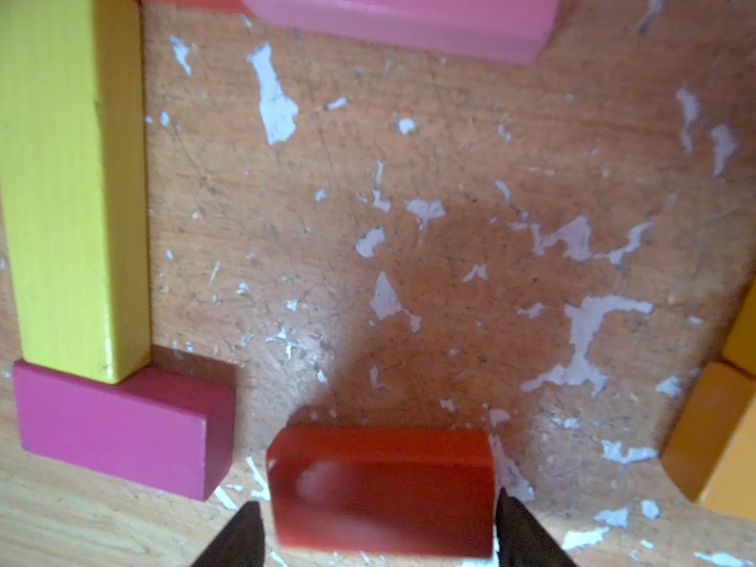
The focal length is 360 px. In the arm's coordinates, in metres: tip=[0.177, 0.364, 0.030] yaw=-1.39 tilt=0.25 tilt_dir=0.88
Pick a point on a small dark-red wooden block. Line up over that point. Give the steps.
Small dark-red wooden block: at (382, 490)
Where the gripper would land: (383, 520)
Gap right in the picture ≈ 0.001 m
Gap up in the picture ≈ 0.009 m
Picture right, in the arm's axes = (cos(yaw), sin(yaw)) = (cos(-1.39), sin(-1.39)) = (0.180, -0.984)
Picture up, in the arm's axes = (-sin(yaw), cos(yaw)) = (0.984, 0.180)
Move = gap right · picture right + gap up · picture up = 0.001 · (0.180, -0.984) + 0.009 · (0.984, 0.180) = (0.009, 0.001) m
Goal = tip + move = (0.177, 0.364) + (0.009, 0.001) = (0.186, 0.365) m
Length of the move = √(0.009² + 0.001²) = 0.009 m
Lined up before the move (within 0.02 m)? 0.009 < 0.02, so yes
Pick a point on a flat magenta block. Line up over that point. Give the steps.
Flat magenta block: at (116, 429)
Where the gripper would land: (383, 520)
Gap right in the picture ≈ -0.076 m
Gap up in the picture ≈ 0.017 m
Picture right, in the arm's axes = (cos(yaw), sin(yaw)) = (cos(-1.39), sin(-1.39)) = (0.180, -0.984)
Picture up, in the arm's axes = (-sin(yaw), cos(yaw)) = (0.984, 0.180)
Move = gap right · picture right + gap up · picture up = -0.076 · (0.180, -0.984) + 0.017 · (0.984, 0.180) = (0.003, 0.078) m
Goal = tip + move = (0.177, 0.364) + (0.003, 0.078) = (0.180, 0.442) m
Length of the move = √(0.003² + 0.078²) = 0.078 m
Lined up before the move (within 0.02 m)? 0.078 ≥ 0.02, so no
